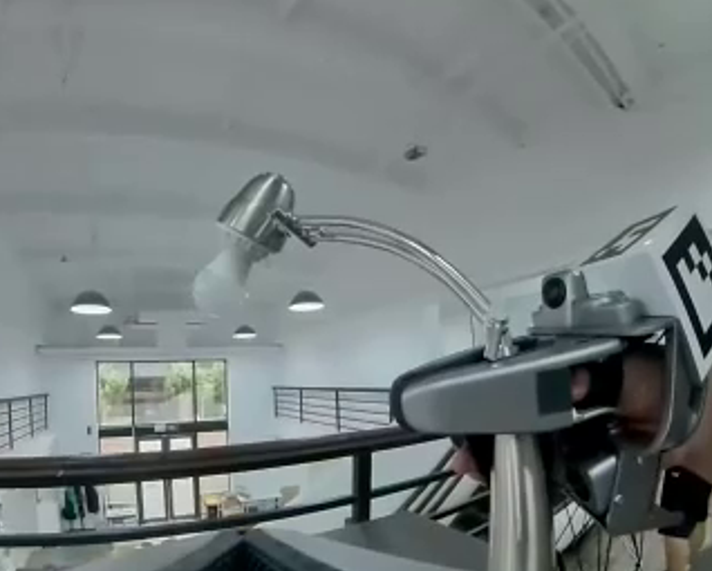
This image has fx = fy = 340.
- Farther one, the spot at pixel (462, 97) or the spot at pixel (321, 72)?
- Between the spot at pixel (462, 97) and the spot at pixel (321, 72), the greater distance from the camera belongs to the spot at pixel (462, 97).
- How far is it from the spot at pixel (256, 99) over to the spot at pixel (462, 97)?
- A string stretched from the spot at pixel (256, 99) to the spot at pixel (462, 97) would measure 1.95 meters.
- What's the distance to the spot at pixel (204, 169) from the camera position?
- From the lens, the spot at pixel (204, 169) is about 3.67 meters away.
- closest to cam between the spot at pixel (95, 126) and the spot at pixel (16, 86)?
- Comparing the spot at pixel (95, 126) and the spot at pixel (16, 86), the smaller distance from the camera belongs to the spot at pixel (16, 86).
- What's the depth to the spot at pixel (256, 99)?
- From the viewpoint of this photo, the spot at pixel (256, 99) is 3.03 meters away.
